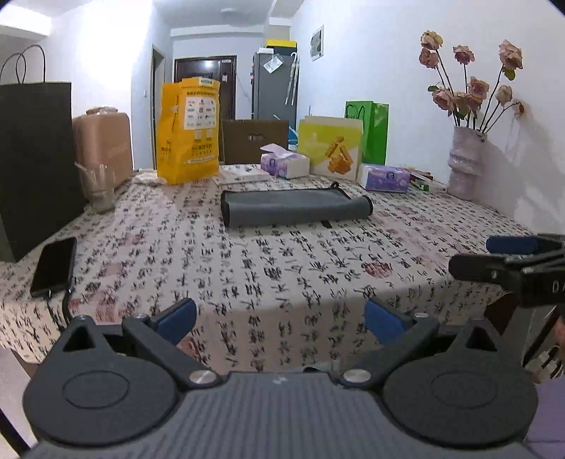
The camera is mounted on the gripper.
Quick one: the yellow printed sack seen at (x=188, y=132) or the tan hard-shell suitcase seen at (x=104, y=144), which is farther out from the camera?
The yellow printed sack
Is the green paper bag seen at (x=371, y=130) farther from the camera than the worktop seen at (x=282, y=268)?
Yes
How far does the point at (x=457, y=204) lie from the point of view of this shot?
66.6 cm
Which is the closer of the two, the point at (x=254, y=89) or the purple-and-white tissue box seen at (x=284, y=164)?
The purple-and-white tissue box seen at (x=284, y=164)
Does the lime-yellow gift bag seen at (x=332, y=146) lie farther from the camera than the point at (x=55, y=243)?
Yes
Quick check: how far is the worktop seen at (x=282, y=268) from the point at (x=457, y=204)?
63.5 cm
